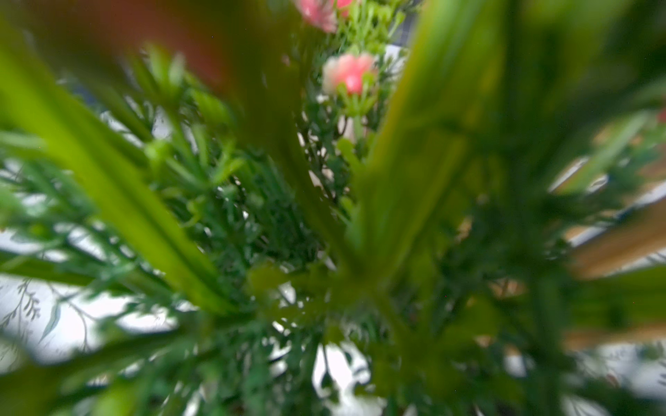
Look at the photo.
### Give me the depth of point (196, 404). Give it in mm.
The depth is 63 millimetres.

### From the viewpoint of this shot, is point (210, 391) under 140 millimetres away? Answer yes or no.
yes

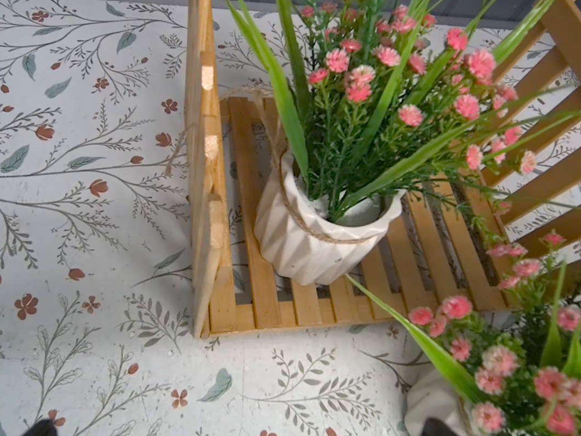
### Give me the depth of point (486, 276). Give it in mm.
The depth is 354 millimetres.

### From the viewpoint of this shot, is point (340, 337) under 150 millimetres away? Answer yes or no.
no

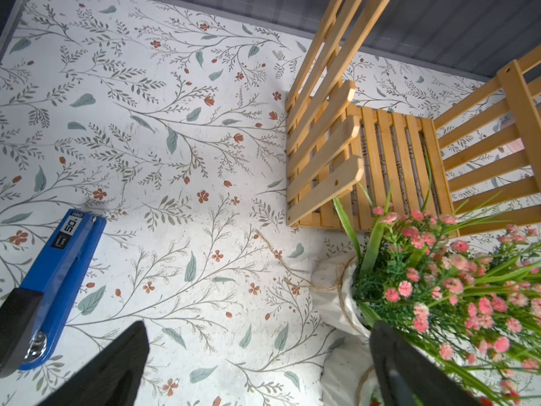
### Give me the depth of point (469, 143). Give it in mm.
The depth is 495 millimetres.

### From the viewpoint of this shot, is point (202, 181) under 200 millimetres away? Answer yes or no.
no

